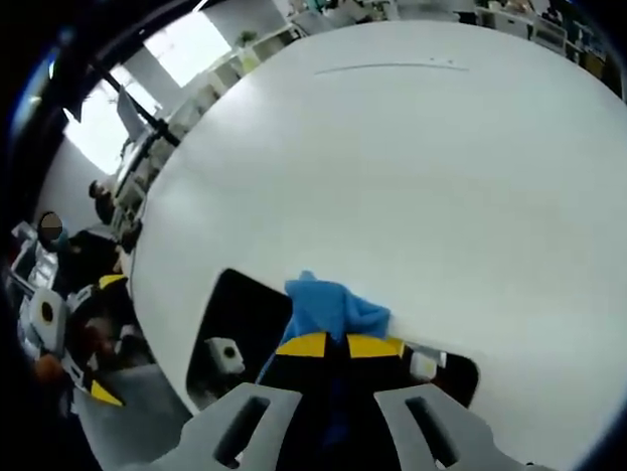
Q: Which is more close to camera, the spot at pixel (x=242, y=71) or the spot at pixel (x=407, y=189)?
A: Pretty sure it's the spot at pixel (x=407, y=189).
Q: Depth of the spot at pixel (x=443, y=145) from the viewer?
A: 0.158m, roughly.
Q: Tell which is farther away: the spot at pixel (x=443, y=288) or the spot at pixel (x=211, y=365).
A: It's the spot at pixel (x=211, y=365).
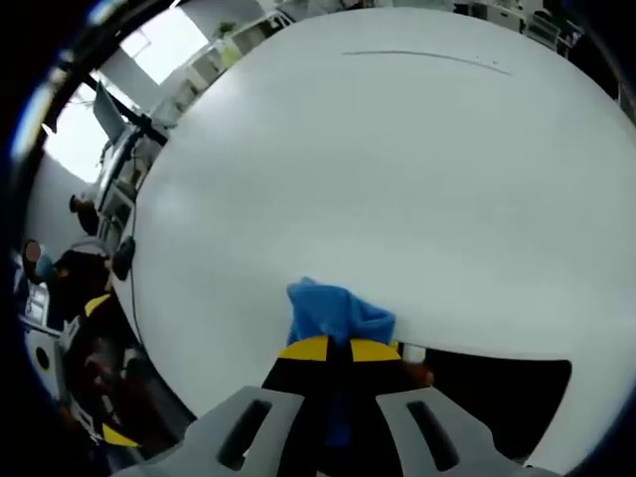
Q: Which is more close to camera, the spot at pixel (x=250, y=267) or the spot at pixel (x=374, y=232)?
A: Pretty sure it's the spot at pixel (x=374, y=232).
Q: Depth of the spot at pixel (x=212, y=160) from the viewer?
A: 0.249m, roughly.
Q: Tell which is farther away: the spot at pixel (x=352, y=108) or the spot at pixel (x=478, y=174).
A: It's the spot at pixel (x=352, y=108).
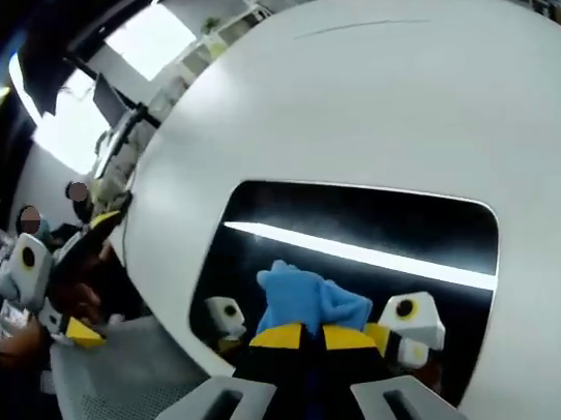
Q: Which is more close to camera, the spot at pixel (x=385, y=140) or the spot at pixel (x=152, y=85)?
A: Pretty sure it's the spot at pixel (x=385, y=140).
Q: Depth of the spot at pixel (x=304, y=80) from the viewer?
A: 0.262m, roughly.
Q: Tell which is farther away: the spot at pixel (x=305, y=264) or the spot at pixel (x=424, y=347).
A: It's the spot at pixel (x=305, y=264).
